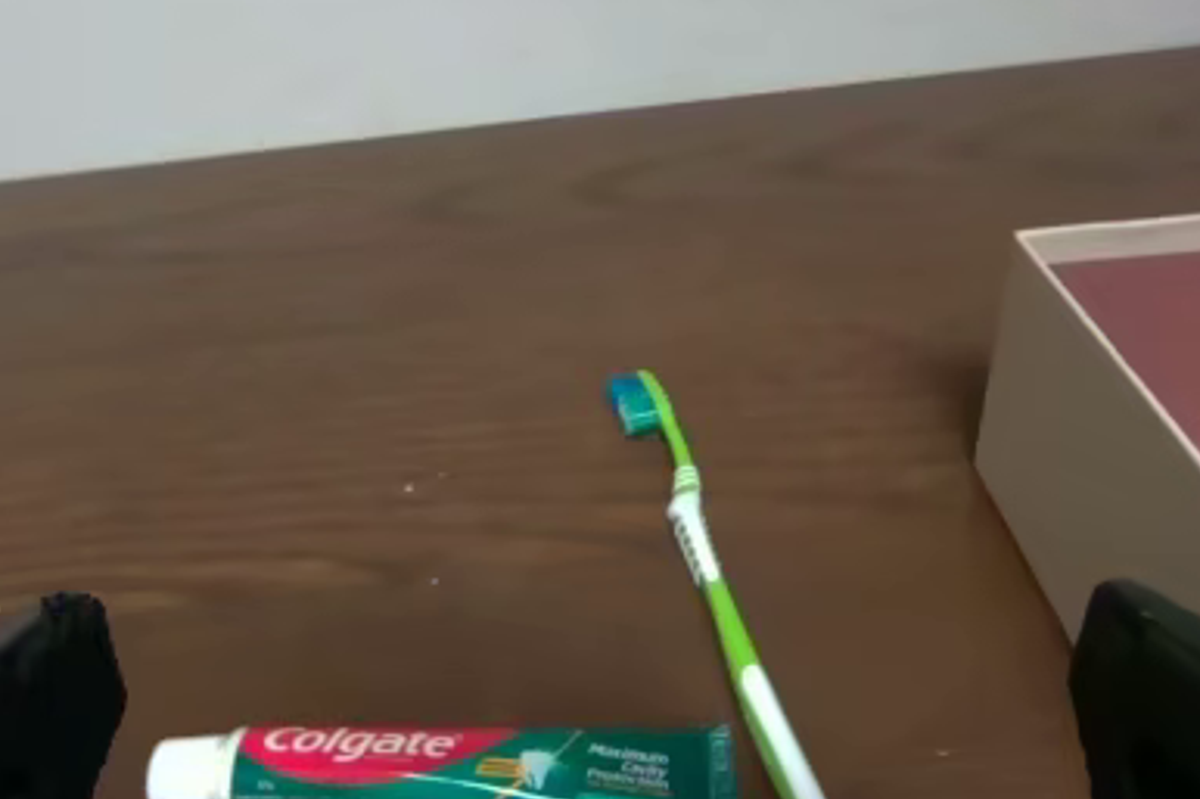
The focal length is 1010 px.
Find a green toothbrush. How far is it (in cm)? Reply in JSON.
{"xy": [641, 402], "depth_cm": 37.5}
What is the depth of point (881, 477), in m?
0.344
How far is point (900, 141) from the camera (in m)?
0.560
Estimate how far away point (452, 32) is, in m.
0.592
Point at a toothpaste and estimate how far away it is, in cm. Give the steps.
Location: (573, 781)
Endpoints: (147, 783), (732, 783)
Span in pixels = 732 - 147 = 585 px
Real span ≈ 14.8 cm
Distance from the camera = focal length × real span / span in pixels = 1010 × 14.8 / 585 = 25.6 cm
